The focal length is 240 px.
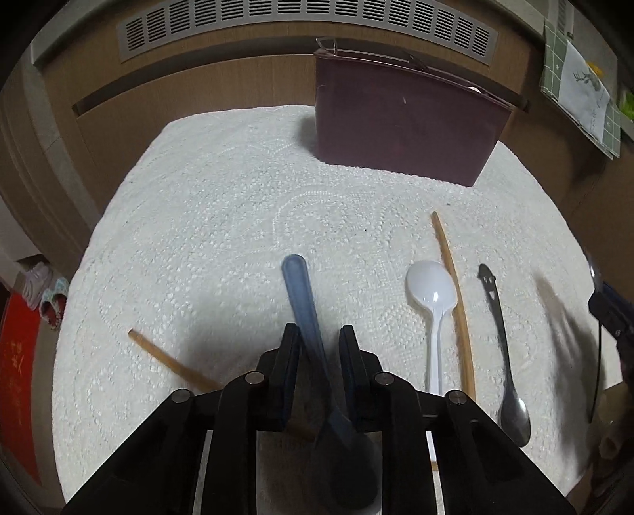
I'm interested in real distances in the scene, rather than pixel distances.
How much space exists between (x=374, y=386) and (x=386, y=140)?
19.6cm

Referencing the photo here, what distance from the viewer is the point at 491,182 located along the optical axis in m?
0.232

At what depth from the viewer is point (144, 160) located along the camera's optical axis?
0.223 m

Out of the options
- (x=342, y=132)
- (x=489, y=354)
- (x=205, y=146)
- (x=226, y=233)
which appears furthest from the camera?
(x=205, y=146)

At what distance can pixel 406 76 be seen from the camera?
0.446ft

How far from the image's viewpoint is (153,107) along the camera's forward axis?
0.847 feet

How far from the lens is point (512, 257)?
0.168 metres

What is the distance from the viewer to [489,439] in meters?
0.045

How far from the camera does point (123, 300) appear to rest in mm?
128

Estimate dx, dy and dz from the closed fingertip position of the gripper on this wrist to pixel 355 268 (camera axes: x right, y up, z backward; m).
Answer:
(0.024, 0.035, -0.022)

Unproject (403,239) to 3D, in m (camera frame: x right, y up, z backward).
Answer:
(0.063, 0.021, -0.169)

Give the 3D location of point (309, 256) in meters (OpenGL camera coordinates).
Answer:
(-0.006, 0.007, -0.156)

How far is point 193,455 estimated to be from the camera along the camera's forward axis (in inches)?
2.02

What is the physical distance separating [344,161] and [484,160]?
148mm

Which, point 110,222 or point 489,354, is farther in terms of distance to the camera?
point 110,222

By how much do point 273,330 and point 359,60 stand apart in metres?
0.196

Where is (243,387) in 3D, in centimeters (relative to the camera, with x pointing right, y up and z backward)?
(-2.5, -4.0, -7.2)

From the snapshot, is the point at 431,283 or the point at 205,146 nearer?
the point at 431,283

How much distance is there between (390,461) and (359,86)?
0.218m

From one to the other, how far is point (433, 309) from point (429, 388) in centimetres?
4.9

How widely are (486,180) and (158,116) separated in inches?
19.13

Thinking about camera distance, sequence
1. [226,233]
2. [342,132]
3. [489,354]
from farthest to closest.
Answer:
1. [342,132]
2. [226,233]
3. [489,354]

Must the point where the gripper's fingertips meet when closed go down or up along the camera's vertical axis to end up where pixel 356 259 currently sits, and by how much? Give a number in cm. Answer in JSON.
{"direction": "up", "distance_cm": 4.0}

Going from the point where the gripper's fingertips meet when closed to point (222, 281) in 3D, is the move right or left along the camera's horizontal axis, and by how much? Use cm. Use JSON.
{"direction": "left", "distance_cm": 5.8}

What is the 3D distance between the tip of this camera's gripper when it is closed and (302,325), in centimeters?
0.9

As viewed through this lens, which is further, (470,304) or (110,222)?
(110,222)

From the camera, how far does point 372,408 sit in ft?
0.233
